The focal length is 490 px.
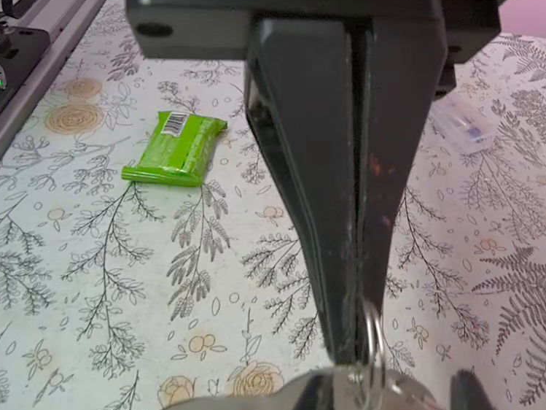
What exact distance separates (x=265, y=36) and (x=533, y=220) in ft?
1.142

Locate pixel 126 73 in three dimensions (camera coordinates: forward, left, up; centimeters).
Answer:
(47.8, 12.7, 11.5)

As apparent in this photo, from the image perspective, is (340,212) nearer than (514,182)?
Yes

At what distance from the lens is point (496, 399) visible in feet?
0.913

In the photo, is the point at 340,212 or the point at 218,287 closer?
the point at 340,212

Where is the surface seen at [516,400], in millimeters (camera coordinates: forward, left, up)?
(277, -141, -106)

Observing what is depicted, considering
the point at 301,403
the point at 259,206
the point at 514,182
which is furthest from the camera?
the point at 514,182

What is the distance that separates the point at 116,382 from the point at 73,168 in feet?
0.529

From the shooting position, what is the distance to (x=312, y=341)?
303 mm

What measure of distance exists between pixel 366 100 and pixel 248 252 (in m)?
0.242

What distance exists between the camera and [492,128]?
0.456 meters

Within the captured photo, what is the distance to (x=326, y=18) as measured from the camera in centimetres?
10.7

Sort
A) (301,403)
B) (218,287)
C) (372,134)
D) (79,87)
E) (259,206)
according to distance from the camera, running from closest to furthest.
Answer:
(301,403)
(372,134)
(218,287)
(259,206)
(79,87)

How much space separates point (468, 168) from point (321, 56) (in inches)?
13.69

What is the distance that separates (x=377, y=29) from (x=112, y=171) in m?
0.316

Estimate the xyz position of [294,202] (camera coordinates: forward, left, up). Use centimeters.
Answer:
(14.7, -0.7, 0.1)

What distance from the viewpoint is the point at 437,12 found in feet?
0.349

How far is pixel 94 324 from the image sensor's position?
310mm

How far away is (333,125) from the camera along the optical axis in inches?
4.30

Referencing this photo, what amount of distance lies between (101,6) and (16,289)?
1.120ft

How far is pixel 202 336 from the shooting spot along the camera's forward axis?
306 mm

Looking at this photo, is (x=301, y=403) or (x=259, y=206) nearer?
(x=301, y=403)

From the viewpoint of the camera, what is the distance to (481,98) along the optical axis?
492mm
